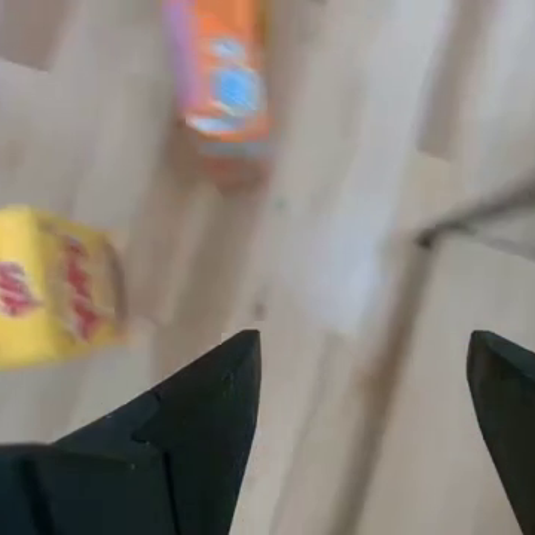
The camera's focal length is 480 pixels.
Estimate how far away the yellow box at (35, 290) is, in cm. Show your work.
Real size ≈ 7.1 cm
Edge pixels: (28, 207), (42, 362)
Size in the image = √((42 − 28)² + (362 − 207)²) = 156 px
Distance from the camera = focal length × real size ÷ size in the image = 480 × 7.1 ÷ 156 = 21.8 cm
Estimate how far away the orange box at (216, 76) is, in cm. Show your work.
Real size ≈ 4.1 cm
Edge pixels: (177, 78), (264, 75)
Size in the image = √((264 − 177)² + (78 − 75)²) = 87 px
Distance from the camera = focal length × real size ÷ size in the image = 480 × 4.1 ÷ 87 = 22.6 cm
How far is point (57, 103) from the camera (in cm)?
33.6
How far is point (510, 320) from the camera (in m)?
0.324
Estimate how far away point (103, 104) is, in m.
0.340
